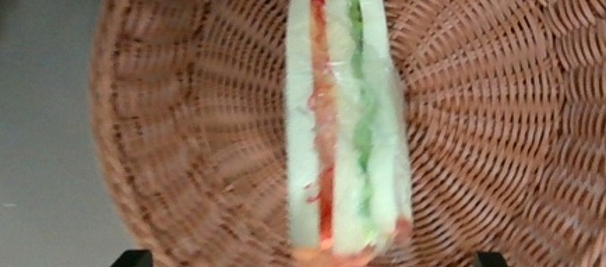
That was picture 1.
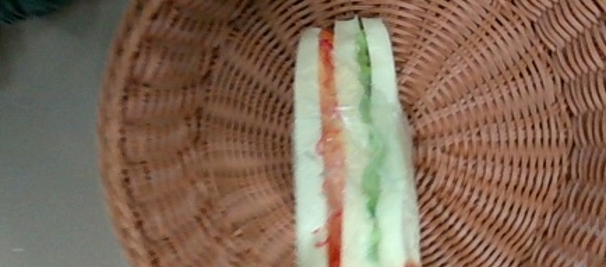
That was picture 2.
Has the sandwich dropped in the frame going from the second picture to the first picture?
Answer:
no
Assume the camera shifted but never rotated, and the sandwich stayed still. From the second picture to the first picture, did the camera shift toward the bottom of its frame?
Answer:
yes
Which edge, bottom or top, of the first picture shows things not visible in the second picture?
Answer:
bottom
